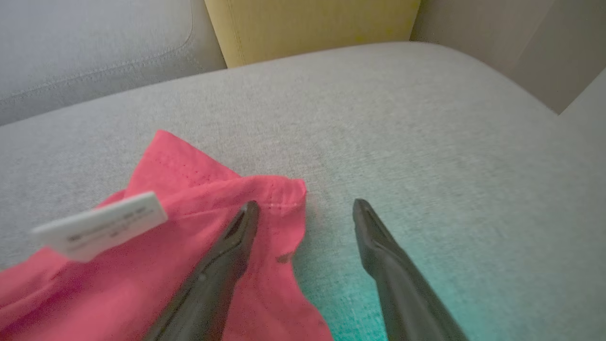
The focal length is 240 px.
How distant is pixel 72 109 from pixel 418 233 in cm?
30.5

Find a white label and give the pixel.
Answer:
(105, 230)

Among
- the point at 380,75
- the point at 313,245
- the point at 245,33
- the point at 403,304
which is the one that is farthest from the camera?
the point at 245,33

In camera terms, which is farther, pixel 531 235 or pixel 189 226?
pixel 531 235

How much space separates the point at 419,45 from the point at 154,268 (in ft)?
1.109

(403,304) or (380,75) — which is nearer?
(403,304)

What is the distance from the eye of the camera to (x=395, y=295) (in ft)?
0.215

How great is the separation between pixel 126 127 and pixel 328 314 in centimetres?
19.8

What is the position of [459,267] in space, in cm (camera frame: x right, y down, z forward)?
(7.6, 4.7, 11.0)

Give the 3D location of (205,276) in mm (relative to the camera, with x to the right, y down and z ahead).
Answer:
(-28, 31, 65)

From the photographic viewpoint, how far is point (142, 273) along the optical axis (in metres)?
0.076

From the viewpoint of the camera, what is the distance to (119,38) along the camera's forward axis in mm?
358

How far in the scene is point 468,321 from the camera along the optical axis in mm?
95

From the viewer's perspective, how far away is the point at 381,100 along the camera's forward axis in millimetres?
195

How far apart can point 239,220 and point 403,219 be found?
0.287ft

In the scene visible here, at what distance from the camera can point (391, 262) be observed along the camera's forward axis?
0.074 metres

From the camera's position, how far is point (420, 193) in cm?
13.6

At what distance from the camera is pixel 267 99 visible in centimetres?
20.0
